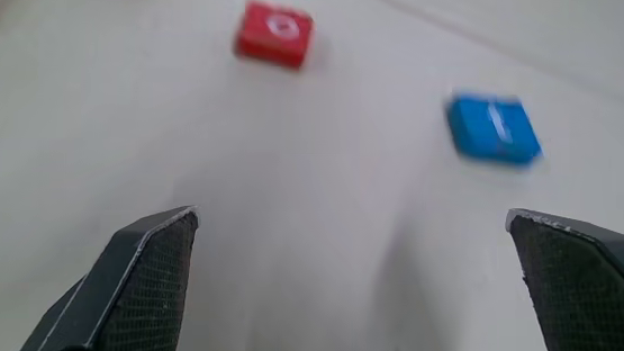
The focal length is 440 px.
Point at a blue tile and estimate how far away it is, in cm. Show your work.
Pixel: (491, 129)
Endpoints: (449, 124), (534, 133)
Size in pixels = sqrt((534 - 449)**2 + (133 - 124)**2) = 85 px
True size ~ 3.5 cm
Distance from the camera = focal length * true size / size in pixels = 440 * 3.5 / 85 = 18.1 cm
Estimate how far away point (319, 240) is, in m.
0.136
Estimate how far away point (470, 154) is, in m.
0.174
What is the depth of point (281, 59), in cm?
18.5
